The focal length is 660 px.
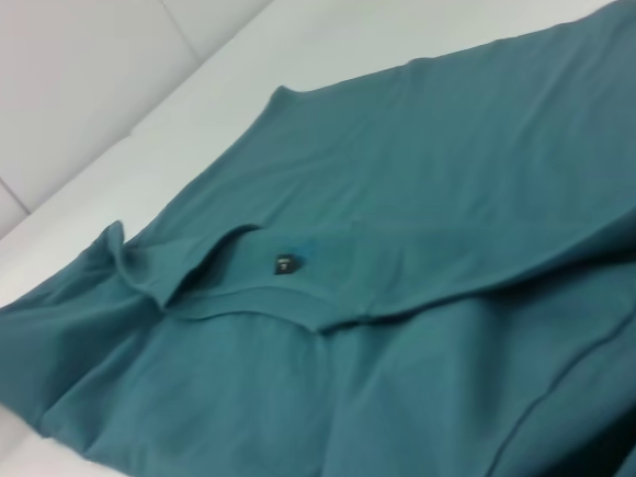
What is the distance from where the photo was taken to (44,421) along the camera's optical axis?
442mm

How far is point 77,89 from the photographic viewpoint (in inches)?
39.38

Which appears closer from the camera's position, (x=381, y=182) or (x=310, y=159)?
(x=381, y=182)

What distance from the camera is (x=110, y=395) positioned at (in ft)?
1.427

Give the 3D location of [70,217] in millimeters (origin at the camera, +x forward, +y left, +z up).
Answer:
(817, 303, 26)

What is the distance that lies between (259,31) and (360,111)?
582mm

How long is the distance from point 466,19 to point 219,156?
0.922 feet

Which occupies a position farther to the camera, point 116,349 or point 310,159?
point 310,159

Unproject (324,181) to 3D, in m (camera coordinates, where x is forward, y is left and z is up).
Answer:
(0.529, -0.005, 0.046)

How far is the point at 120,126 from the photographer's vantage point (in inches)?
41.35

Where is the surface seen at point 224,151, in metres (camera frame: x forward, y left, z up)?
(0.701, 0.099, 0.092)

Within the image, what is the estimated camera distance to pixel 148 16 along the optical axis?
3.539ft

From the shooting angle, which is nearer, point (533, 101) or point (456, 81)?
point (533, 101)

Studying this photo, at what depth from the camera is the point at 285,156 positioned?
604 millimetres

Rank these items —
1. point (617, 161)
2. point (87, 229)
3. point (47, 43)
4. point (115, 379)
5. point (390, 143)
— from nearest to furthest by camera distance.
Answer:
point (617, 161), point (115, 379), point (390, 143), point (87, 229), point (47, 43)

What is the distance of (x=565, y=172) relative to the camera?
1.270 feet

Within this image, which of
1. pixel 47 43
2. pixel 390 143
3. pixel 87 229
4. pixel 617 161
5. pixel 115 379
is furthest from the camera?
pixel 47 43

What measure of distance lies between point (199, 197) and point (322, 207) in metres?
0.178

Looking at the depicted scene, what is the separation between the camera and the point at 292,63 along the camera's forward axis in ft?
2.793

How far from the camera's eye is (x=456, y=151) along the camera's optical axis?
462 mm

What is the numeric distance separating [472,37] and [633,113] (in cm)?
23.8

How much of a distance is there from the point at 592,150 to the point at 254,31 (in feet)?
2.773

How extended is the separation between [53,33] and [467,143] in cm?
74.3
